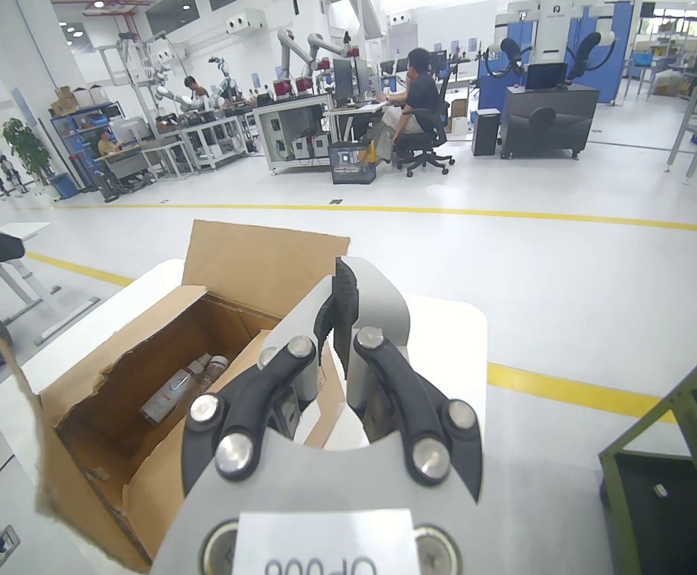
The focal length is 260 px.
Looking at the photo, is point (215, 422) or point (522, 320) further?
point (522, 320)

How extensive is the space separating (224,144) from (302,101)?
2.480 m

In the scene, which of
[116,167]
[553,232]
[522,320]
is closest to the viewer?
[522,320]

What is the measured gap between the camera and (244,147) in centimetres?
499.5

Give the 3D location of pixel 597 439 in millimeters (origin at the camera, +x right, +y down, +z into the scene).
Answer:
(845, 520, 767)

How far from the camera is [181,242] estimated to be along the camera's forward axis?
2515mm

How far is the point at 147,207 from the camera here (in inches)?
141.75

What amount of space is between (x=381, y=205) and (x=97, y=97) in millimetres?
5733

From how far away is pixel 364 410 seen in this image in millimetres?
93

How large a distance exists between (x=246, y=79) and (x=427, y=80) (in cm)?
467.1

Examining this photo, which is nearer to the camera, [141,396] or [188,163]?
[141,396]

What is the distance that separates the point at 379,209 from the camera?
7.743 feet

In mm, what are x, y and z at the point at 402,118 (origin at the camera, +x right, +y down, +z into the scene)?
(649, -1677, 2651)

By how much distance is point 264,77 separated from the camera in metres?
5.251

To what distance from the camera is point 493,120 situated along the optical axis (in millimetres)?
2899

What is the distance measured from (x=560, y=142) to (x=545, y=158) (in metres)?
0.214

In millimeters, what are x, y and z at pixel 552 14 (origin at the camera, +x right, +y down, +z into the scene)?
(2091, -2594, 2186)

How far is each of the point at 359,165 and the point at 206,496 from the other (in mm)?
3144

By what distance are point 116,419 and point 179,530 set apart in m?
0.485

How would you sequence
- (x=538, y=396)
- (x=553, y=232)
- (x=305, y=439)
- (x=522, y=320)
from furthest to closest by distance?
(x=553, y=232)
(x=522, y=320)
(x=538, y=396)
(x=305, y=439)

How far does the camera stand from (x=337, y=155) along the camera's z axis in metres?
2.923

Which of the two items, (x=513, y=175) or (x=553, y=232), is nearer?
(x=553, y=232)

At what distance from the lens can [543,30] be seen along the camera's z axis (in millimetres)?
2295
